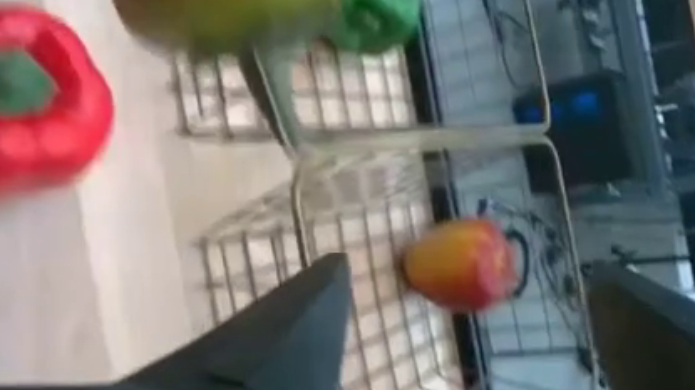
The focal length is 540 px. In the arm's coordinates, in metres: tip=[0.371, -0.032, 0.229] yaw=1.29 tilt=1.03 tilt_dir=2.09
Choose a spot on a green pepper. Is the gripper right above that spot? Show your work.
Green pepper: at (375, 27)
Going straight down, the gripper lands at: (63, 316)
Offset right in the image ≈ 0.151 m
Offset up in the image ≈ 0.213 m
Image right, in the arm's axes = (cos(yaw), sin(yaw)) = (cos(1.29), sin(1.29)) = (0.277, 0.961)
Image up, in the arm's axes = (-sin(yaw), cos(yaw)) = (-0.961, 0.277)
Move = offset right * image right + offset up * image up = 0.151 * (0.277, 0.961) + 0.213 * (-0.961, 0.277) = (-0.163, 0.204) m
Goal = tip + move = (0.371, -0.032) + (-0.163, 0.204) = (0.208, 0.172) m
Length of the move = sqrt((-0.163)^2 + 0.204^2) = 0.261 m
Lined up (within 0.02 m)? 0.261 >= 0.02, so no
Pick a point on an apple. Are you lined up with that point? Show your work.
Apple: at (458, 261)
Going straight down, the gripper lands at: (63, 316)
Offset right in the image ≈ 0.243 m
Offset up in the image ≈ 0.051 m
Image right, in the arm's axes = (cos(yaw), sin(yaw)) = (cos(1.29), sin(1.29)) = (0.277, 0.961)
Image up, in the arm's axes = (-sin(yaw), cos(yaw)) = (-0.961, 0.277)
Move = offset right * image right + offset up * image up = 0.243 * (0.277, 0.961) + 0.051 * (-0.961, 0.277) = (0.018, 0.248) m
Goal = tip + move = (0.371, -0.032) + (0.018, 0.248) = (0.389, 0.216) m
Length of the move = sqrt(0.018^2 + 0.248^2) = 0.249 m
Lined up (within 0.02 m)? 0.249 >= 0.02, so no
